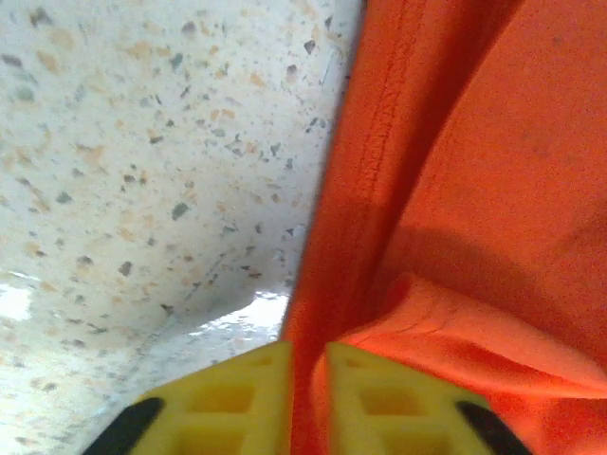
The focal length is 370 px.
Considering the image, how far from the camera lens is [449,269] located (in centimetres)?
12.6

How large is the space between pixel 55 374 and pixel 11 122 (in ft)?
0.196

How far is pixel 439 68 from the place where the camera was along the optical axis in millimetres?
101

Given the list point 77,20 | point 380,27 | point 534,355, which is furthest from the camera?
point 534,355

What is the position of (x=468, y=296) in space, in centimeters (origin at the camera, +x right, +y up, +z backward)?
(6.0, -2.5, -13.4)

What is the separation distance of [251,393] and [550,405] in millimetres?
171

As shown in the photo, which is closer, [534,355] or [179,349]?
[179,349]

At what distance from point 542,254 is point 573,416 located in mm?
94

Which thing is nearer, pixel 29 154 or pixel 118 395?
pixel 29 154

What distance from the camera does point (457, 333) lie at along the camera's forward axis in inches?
4.60

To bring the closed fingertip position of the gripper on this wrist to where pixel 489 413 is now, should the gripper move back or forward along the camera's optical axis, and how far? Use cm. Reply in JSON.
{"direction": "back", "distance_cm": 3.4}

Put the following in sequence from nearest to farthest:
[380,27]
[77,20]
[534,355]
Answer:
[77,20], [380,27], [534,355]

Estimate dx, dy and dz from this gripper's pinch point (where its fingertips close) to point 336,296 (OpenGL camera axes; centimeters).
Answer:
(0.9, 1.4, -1.7)

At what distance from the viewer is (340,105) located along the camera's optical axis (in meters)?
0.094

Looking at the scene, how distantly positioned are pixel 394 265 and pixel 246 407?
0.063m

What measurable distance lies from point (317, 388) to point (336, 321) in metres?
0.022

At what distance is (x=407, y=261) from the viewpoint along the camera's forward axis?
4.60 inches

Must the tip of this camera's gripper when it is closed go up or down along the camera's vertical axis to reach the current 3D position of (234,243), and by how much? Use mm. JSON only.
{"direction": "up", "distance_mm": 30}

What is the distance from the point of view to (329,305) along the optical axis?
11.1cm

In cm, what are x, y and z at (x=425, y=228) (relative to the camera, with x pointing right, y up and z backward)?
(3.8, -0.1, -11.6)

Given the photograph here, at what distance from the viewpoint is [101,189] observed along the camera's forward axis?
0.261ft

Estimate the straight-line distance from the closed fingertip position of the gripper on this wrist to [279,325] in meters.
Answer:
0.020

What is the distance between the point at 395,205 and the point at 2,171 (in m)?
0.094

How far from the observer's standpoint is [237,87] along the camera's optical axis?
83 mm

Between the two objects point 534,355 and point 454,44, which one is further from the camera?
point 534,355

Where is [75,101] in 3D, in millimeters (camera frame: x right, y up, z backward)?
(-45, 25, -72)

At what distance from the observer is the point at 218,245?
0.309 ft
